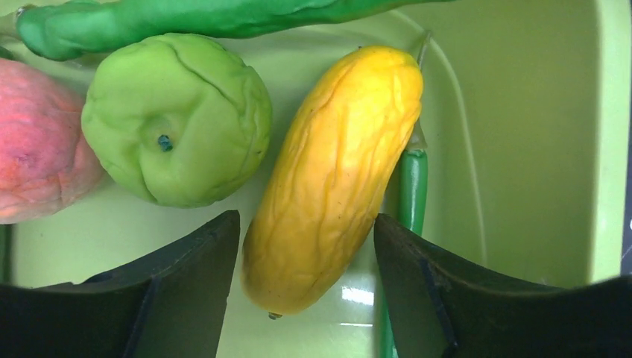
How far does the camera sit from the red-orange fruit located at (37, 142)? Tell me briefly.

It's roughly 10.6 centimeters from the lens.

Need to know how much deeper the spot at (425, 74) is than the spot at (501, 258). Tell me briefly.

It's 2.7 centimeters deeper.

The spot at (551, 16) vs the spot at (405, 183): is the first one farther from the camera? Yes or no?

no

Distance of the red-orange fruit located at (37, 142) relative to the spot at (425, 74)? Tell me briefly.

About 15.1 centimeters apart.

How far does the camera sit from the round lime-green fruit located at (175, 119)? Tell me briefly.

Its depth is about 10.0 centimeters.

